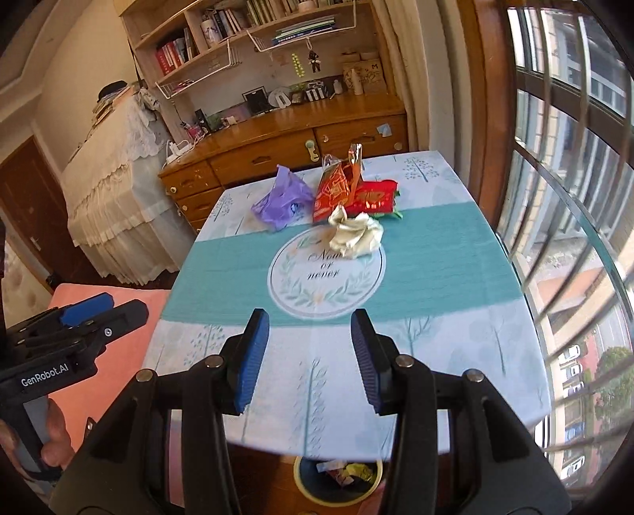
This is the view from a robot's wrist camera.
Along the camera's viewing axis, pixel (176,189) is 45 in out.
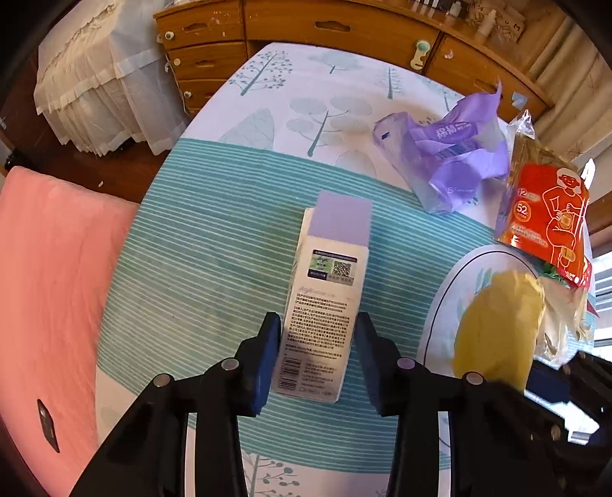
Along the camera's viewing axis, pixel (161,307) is 6 in out.
